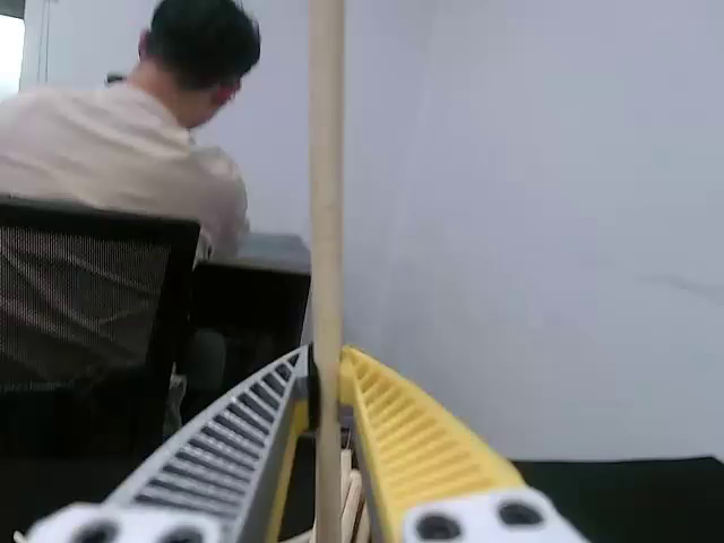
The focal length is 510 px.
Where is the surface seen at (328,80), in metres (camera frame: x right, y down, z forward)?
(-0.004, -0.039, 0.109)

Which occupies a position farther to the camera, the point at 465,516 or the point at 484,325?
the point at 484,325

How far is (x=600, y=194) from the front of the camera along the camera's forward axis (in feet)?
2.76

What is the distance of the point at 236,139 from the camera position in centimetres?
153.3

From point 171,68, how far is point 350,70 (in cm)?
81.7

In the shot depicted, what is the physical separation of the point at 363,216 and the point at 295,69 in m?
0.47

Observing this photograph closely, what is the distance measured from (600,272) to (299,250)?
0.95 meters

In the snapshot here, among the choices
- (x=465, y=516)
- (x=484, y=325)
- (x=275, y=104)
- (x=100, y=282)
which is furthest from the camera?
(x=275, y=104)

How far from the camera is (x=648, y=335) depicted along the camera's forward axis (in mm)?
745

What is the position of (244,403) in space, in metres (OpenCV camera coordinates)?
(-0.021, 0.028, 0.104)

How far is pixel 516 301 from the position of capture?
1.01 meters

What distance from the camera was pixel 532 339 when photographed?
96.6cm

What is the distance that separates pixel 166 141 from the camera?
69.3 centimetres

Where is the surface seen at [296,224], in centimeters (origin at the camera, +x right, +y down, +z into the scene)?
(-16.6, -12.7, 161.7)

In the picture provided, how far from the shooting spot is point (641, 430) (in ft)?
2.45

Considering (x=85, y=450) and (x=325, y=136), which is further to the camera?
(x=85, y=450)

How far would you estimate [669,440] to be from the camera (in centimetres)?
70.7

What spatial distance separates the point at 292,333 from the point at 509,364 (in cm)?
77.2

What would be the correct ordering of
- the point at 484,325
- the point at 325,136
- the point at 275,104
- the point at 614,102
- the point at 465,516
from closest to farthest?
the point at 465,516 → the point at 325,136 → the point at 614,102 → the point at 484,325 → the point at 275,104

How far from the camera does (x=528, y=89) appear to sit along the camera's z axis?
1.01 metres

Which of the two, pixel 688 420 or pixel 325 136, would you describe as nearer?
pixel 325 136

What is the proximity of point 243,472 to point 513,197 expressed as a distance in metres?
1.03

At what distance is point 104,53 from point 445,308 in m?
1.16
